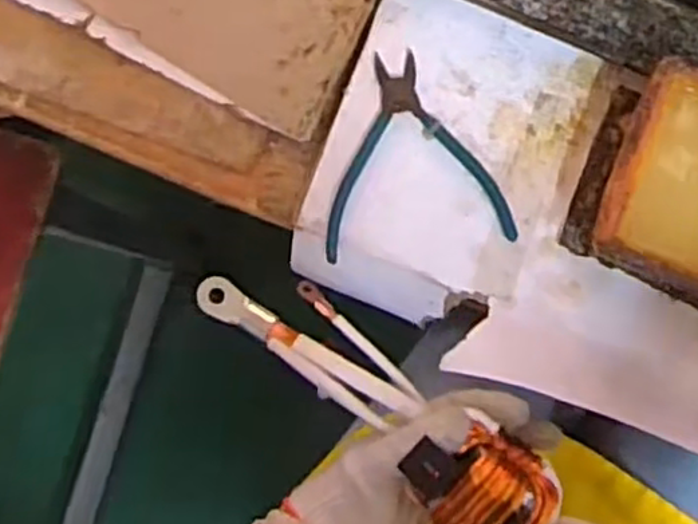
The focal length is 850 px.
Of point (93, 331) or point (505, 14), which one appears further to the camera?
point (93, 331)

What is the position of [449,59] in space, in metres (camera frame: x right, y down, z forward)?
(0.071, -0.141, 0.593)

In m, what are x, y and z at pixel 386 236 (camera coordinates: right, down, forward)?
(0.027, -0.017, 0.593)

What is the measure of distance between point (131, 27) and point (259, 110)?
112mm

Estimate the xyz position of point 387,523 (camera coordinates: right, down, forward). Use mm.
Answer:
(26, 168, 550)

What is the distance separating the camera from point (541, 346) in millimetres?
568

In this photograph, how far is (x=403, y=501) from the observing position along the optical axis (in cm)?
55.2

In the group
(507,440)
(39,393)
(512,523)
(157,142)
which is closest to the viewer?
(512,523)

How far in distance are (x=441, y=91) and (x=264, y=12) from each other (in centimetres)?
14.7

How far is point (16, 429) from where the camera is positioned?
1.45 metres

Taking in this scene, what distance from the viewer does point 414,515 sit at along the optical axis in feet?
1.83

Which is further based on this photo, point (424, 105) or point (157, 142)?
point (157, 142)

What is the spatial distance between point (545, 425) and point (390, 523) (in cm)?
12.1

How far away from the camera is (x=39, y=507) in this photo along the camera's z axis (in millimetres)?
1476

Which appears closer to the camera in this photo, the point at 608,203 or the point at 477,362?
the point at 608,203

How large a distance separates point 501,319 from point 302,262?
0.481 feet

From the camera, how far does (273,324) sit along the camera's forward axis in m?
0.55

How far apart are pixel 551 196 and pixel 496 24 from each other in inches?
4.98

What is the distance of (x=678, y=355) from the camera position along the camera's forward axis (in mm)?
559

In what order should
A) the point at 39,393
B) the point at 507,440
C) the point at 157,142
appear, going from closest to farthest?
the point at 507,440
the point at 157,142
the point at 39,393

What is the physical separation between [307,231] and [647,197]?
0.761 ft

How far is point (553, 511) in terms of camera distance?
51.4 centimetres

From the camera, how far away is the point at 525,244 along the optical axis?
574 millimetres
